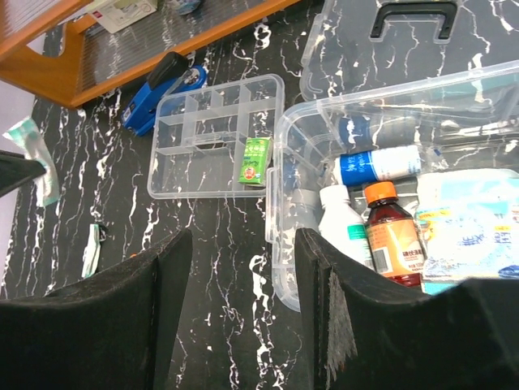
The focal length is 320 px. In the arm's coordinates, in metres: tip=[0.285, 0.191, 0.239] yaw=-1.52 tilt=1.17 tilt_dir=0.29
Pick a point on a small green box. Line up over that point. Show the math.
Small green box: at (258, 148)
Spot straight below the gripper: (349, 254)
Error right in the picture ≈ -0.095 m
Error up in the picture ≈ 0.129 m
Picture right, in the arm's axes = (cos(yaw), sin(yaw)) = (cos(-1.52), sin(-1.52)) = (0.051, -0.999)
Picture up, in the arm's axes = (-sin(yaw), cos(yaw)) = (0.999, 0.051)
Move = error right × picture right + error up × picture up = -0.095 × (0.051, -0.999) + 0.129 × (0.999, 0.051) = (0.124, 0.101) m
Target = tip + move = (0.285, 0.191) + (0.124, 0.101) = (0.409, 0.292) m
Distance to move = √(0.124² + 0.101²) = 0.160 m
Lined up before the move (within 0.02 m)? 0.160 ≥ 0.02, so no
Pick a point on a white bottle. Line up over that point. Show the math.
White bottle: at (341, 227)
Spot straight below the gripper: (349, 254)
Error right in the picture ≈ 0.004 m
Error up in the picture ≈ 0.025 m
Picture right, in the arm's axes = (cos(yaw), sin(yaw)) = (cos(-1.52), sin(-1.52)) = (0.051, -0.999)
Picture up, in the arm's axes = (-sin(yaw), cos(yaw)) = (0.999, 0.051)
Move = error right × picture right + error up × picture up = 0.004 × (0.051, -0.999) + 0.025 × (0.999, 0.051) = (0.025, -0.003) m
Target = tip + move = (0.285, 0.191) + (0.025, -0.003) = (0.310, 0.188) m
Distance to move = √(0.025² + (-0.003)²) = 0.025 m
Lined up before the move (within 0.02 m)? 0.025 ≥ 0.02, so no
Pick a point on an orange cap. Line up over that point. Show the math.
Orange cap: at (383, 190)
Spot straight below the gripper: (349, 254)
Error right in the picture ≈ 0.044 m
Error up in the picture ≈ 0.058 m
Picture right, in the arm's axes = (cos(yaw), sin(yaw)) = (cos(-1.52), sin(-1.52)) = (0.051, -0.999)
Picture up, in the arm's axes = (-sin(yaw), cos(yaw)) = (0.999, 0.051)
Move = error right × picture right + error up × picture up = 0.044 × (0.051, -0.999) + 0.058 × (0.999, 0.051) = (0.060, -0.041) m
Target = tip + move = (0.285, 0.191) + (0.060, -0.041) = (0.345, 0.150) m
Distance to move = √(0.060² + (-0.041)²) = 0.073 m
Lined up before the move (within 0.02 m)? 0.073 ≥ 0.02, so no
